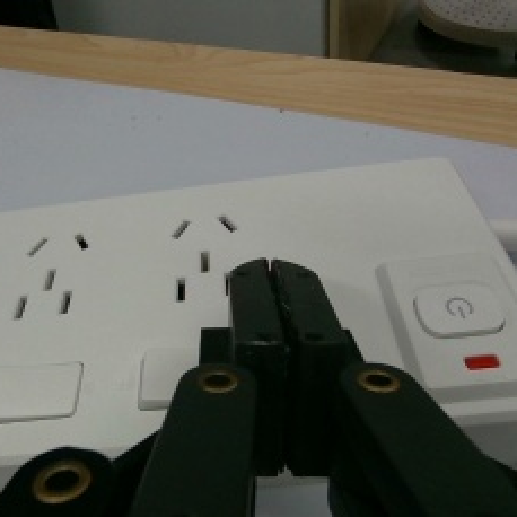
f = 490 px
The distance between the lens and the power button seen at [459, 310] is 109 mm.
